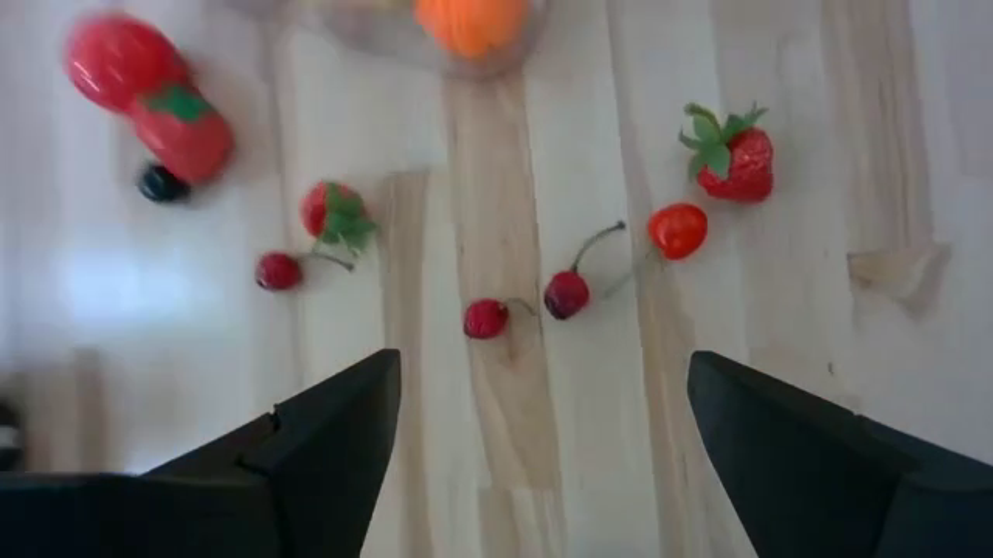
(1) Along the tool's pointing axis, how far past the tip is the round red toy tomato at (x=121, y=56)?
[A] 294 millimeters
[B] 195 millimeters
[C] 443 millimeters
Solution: B
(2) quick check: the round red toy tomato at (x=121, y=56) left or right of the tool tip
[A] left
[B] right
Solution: A
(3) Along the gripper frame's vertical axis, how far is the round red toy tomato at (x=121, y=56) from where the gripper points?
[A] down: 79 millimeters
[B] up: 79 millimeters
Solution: B
